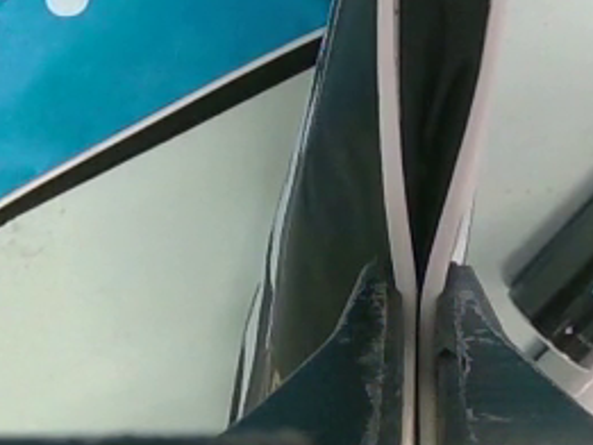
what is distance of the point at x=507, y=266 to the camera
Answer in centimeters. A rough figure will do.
51
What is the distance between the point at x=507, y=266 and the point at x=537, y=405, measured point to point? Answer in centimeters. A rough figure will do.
44
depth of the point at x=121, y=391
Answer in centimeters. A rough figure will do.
44
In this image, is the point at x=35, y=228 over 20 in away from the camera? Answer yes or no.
No
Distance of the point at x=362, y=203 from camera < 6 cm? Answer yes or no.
No
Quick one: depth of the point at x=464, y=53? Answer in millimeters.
145
